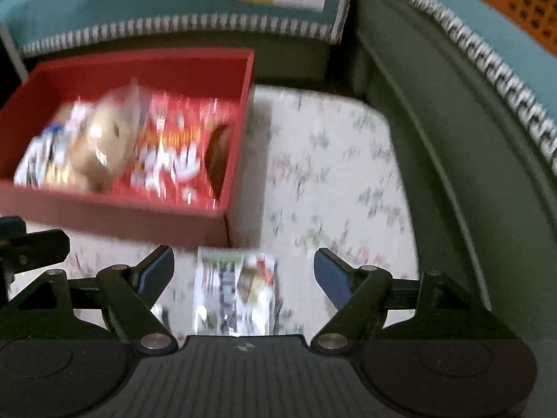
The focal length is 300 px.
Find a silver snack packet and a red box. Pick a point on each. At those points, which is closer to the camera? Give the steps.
Silver snack packet: at (234, 287), depth ≈ 20.0 cm
Red box: at (189, 72), depth ≈ 29.9 cm
Depths: 20.0 < 29.9
Closer to the camera: silver snack packet
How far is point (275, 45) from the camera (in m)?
0.519
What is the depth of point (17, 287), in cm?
20.7
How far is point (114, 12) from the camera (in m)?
0.436
